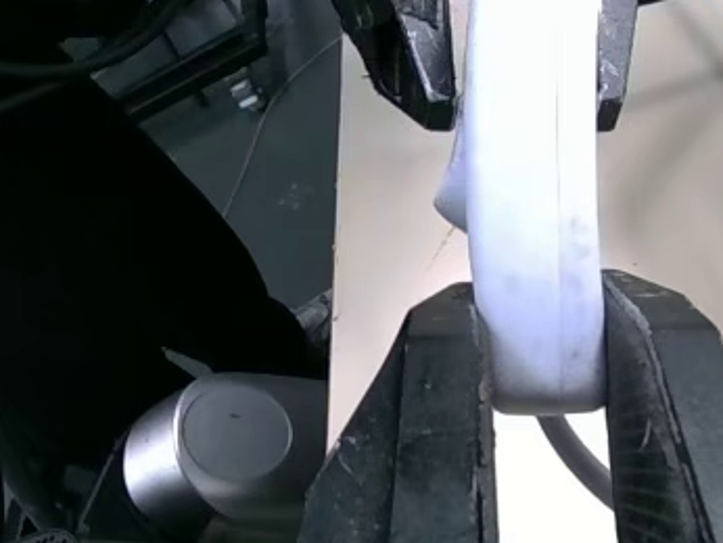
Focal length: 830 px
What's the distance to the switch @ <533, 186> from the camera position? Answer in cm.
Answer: 8.4
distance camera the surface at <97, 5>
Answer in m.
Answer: 0.303
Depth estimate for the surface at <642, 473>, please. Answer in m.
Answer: 0.070
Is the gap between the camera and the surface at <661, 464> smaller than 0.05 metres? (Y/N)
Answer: N
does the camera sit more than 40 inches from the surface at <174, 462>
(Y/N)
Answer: N
